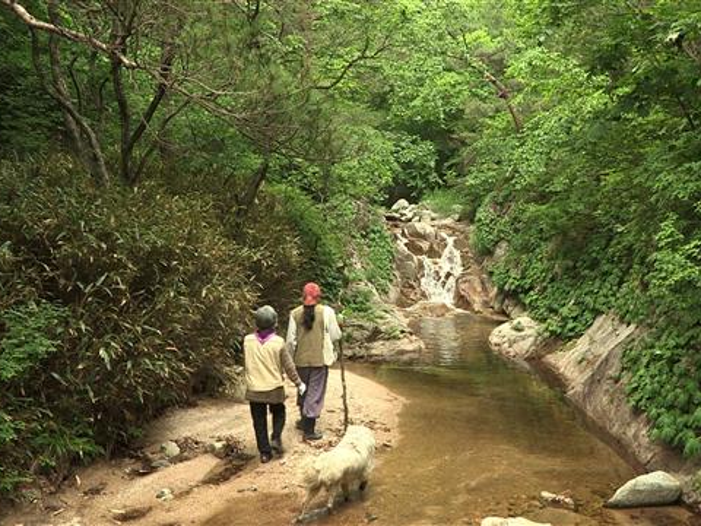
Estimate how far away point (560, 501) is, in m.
6.27
